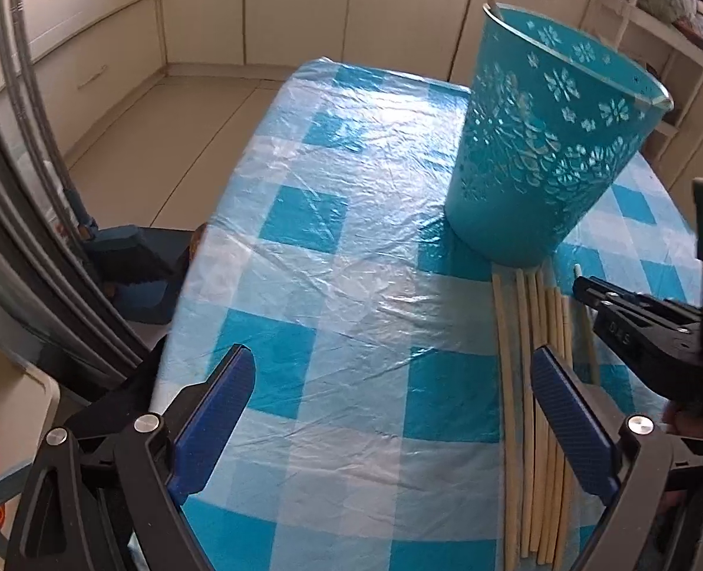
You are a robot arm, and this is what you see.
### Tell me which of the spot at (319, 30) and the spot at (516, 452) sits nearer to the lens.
spot at (516, 452)

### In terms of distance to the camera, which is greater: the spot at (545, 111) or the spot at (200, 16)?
spot at (200, 16)

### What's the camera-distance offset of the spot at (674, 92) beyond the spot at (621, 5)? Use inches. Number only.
6.4

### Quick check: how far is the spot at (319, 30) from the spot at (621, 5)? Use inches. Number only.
37.0

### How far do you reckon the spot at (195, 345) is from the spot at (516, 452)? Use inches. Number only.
7.5

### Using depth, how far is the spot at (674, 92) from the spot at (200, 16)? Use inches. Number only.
65.6

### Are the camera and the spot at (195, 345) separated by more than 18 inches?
no

